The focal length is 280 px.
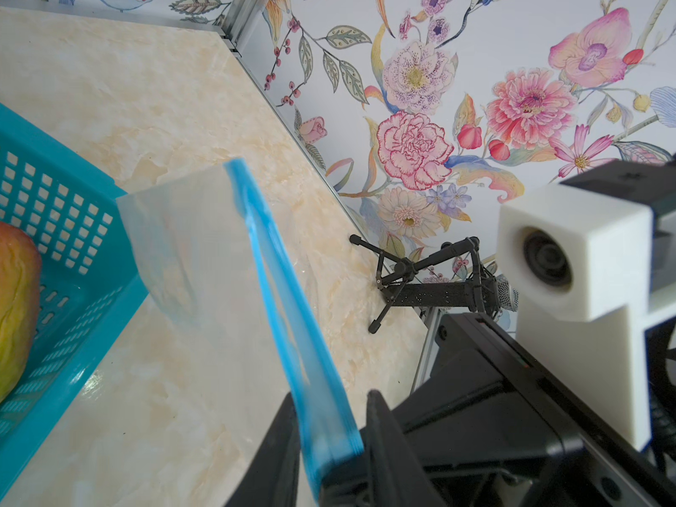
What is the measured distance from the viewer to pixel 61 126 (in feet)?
0.96

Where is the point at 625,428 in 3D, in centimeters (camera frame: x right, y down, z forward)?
(9.2, 5.2, 9.3)

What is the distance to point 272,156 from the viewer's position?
1.633 feet

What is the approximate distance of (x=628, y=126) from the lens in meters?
0.41

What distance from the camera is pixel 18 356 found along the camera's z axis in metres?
0.19

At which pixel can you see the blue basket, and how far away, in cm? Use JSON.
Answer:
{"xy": [25, 148], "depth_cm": 18.1}

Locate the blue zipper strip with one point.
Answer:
(273, 285)

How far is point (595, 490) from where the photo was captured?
9.6 cm

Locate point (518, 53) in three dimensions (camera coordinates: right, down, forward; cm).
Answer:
(27.3, -28.4, 42.7)

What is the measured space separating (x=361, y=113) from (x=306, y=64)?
146 millimetres

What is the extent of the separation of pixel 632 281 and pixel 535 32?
50.0 centimetres

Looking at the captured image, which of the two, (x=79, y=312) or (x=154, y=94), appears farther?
(x=154, y=94)

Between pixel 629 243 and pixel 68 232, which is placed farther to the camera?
pixel 68 232

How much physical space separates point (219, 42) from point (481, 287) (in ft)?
2.02

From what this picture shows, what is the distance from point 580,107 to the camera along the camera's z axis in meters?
0.42

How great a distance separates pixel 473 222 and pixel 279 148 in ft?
1.31

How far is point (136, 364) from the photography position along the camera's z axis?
261 millimetres

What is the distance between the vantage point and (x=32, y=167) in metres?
0.19
